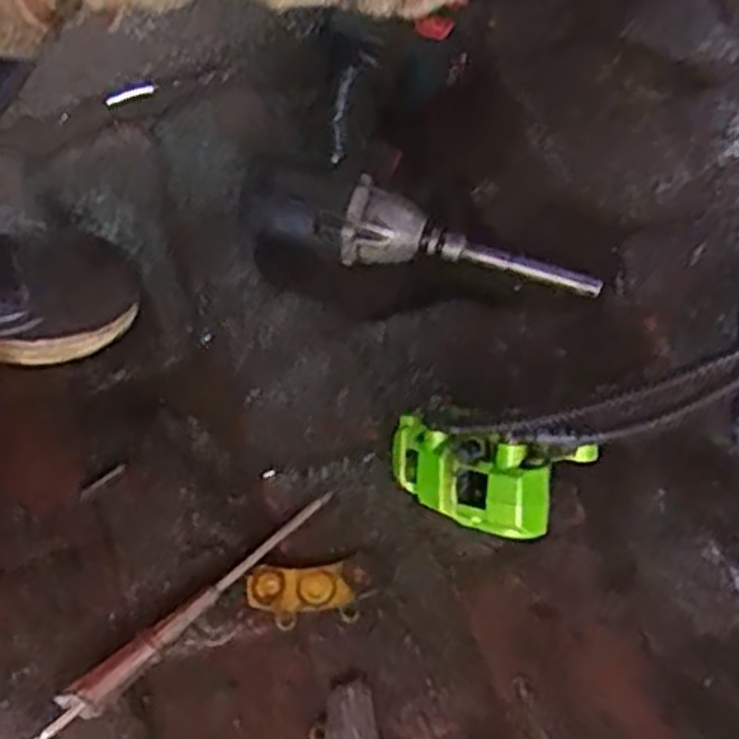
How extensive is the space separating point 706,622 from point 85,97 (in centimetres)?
63.3

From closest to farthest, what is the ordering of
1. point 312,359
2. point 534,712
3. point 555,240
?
1. point 534,712
2. point 312,359
3. point 555,240

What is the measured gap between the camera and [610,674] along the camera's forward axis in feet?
1.792

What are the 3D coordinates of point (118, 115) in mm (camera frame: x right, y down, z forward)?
(-210, -212, 776)

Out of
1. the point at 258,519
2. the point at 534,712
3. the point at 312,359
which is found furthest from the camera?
the point at 312,359

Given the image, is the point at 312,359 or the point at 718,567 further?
the point at 312,359

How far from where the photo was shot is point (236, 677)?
21.77 inches

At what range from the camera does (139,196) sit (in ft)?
2.382

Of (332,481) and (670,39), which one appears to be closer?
(332,481)

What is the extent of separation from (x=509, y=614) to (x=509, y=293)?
0.244 metres

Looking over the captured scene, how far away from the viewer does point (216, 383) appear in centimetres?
64.7

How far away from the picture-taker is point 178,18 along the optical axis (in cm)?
79.0

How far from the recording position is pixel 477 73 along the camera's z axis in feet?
2.482

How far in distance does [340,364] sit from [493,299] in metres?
0.131

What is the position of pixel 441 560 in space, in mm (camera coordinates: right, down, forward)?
(47, 124, 586)

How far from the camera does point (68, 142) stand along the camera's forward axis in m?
0.765

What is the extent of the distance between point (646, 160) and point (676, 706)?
427 millimetres

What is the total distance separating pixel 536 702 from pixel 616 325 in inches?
10.89

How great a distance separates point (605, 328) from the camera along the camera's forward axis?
669 mm

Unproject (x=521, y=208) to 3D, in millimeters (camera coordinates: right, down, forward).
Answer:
(125, -131, 747)

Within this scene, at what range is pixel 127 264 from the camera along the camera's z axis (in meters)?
0.652

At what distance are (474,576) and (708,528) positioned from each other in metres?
0.158

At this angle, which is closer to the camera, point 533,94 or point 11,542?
point 11,542
